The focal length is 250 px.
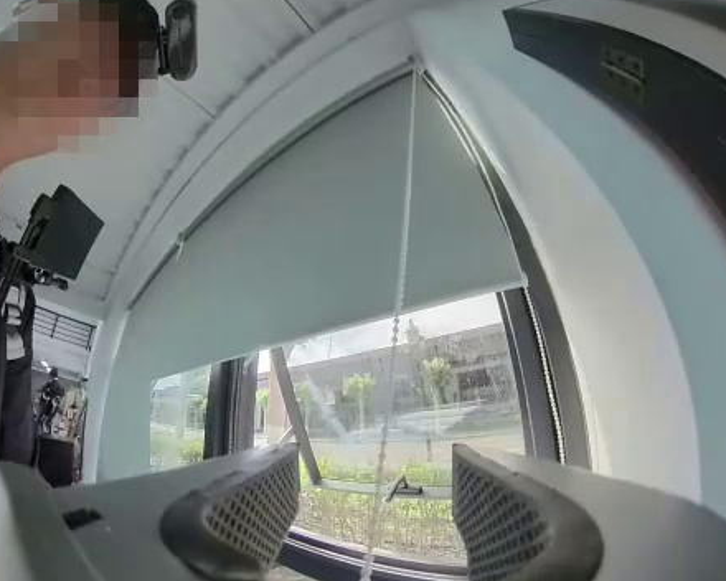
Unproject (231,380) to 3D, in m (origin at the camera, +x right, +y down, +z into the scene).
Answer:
(-0.427, 0.279, 0.721)

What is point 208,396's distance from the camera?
700mm

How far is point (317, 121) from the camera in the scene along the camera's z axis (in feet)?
3.35

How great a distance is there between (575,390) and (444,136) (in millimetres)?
624

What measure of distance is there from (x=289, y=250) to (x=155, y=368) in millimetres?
1141

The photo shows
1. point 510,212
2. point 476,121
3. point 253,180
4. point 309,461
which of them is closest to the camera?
point 510,212

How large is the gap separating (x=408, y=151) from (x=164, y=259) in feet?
6.63

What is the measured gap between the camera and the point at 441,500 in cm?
55.2

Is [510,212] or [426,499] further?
[426,499]

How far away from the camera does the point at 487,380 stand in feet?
1.91

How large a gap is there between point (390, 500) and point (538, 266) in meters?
0.78

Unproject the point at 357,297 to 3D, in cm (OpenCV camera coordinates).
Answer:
(-1.2, 1.5, 52.4)

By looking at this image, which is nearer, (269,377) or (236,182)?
(269,377)

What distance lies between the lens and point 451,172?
52.0cm

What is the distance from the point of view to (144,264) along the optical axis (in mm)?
1828

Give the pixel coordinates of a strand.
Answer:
(383,453)

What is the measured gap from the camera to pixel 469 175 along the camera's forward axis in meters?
0.49

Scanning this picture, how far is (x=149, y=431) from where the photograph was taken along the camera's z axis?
1.03 metres
